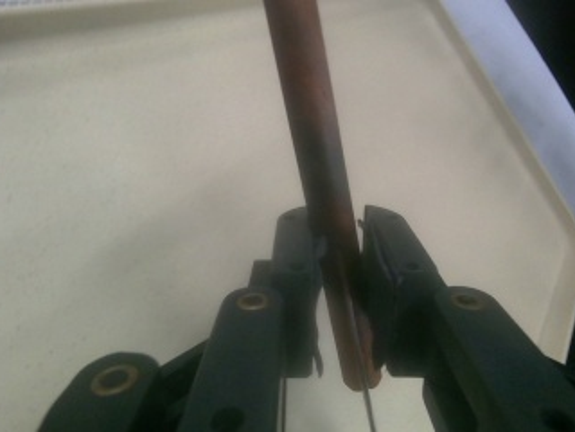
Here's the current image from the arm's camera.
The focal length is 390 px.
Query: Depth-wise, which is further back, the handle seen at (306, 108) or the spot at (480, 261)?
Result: spot at (480, 261)
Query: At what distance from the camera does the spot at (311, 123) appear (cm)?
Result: 7.1
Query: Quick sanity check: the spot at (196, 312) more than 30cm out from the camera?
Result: No
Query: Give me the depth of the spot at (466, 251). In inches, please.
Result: 9.1
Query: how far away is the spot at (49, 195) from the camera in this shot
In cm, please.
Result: 11.9
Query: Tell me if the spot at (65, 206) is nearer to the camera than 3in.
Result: No
